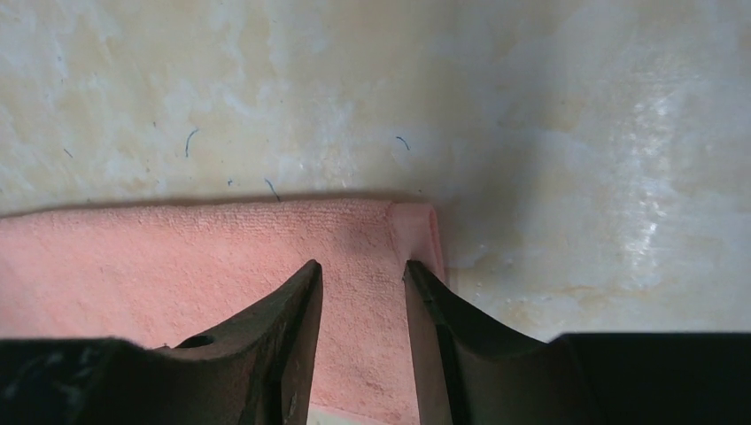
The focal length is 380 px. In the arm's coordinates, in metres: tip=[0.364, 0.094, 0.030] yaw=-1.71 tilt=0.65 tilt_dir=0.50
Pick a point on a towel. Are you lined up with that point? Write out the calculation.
Towel: at (142, 274)
Where the gripper would land, going straight down: (377, 255)
Offset right in the image ≈ -0.158 m
Offset up in the image ≈ -0.046 m
Image right, in the arm's axes = (cos(yaw), sin(yaw)) = (cos(-1.71), sin(-1.71)) = (-0.139, -0.990)
Image up, in the arm's axes = (-sin(yaw), cos(yaw)) = (0.990, -0.139)
Move = offset right · image right + offset up · image up = -0.158 · (-0.139, -0.990) + (-0.046) · (0.990, -0.139) = (-0.024, 0.163) m
Target = tip + move = (0.364, 0.094) + (-0.024, 0.163) = (0.340, 0.257) m
Distance to move = √((-0.024)² + 0.163²) = 0.165 m
Lined up (within 0.02 m)? 0.165 ≥ 0.02, so no
